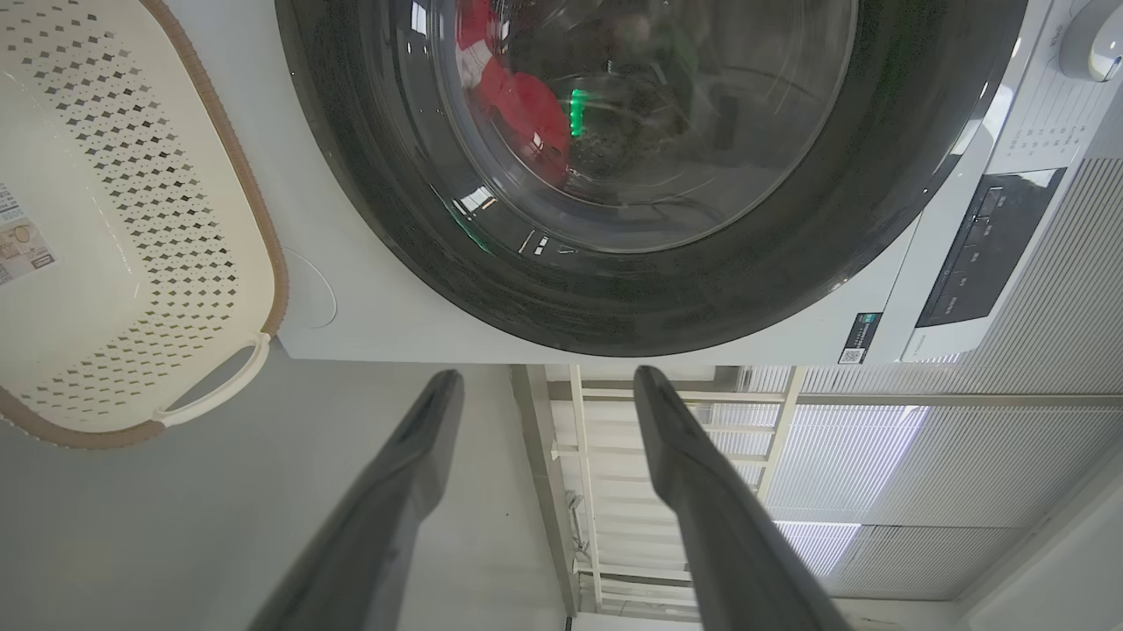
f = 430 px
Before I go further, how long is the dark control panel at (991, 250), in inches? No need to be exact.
About 5 in.
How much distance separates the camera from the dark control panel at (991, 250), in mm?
About 348 mm.
